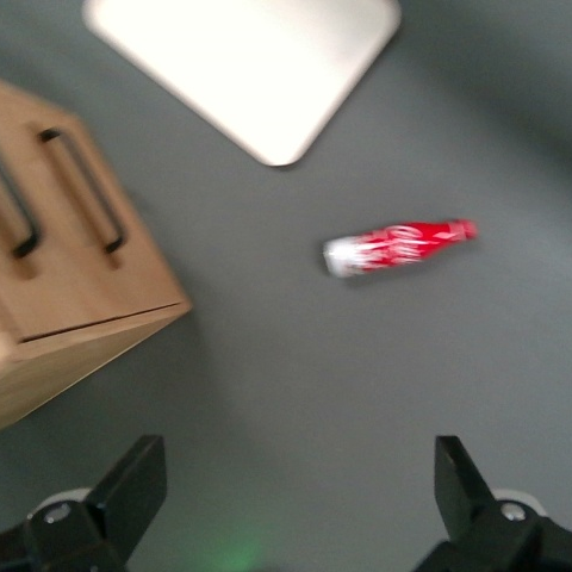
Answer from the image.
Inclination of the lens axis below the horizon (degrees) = 77
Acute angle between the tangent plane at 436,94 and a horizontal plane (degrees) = 0
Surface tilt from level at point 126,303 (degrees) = 89
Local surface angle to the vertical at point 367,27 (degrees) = 90
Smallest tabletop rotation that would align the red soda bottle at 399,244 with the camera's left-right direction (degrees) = 13
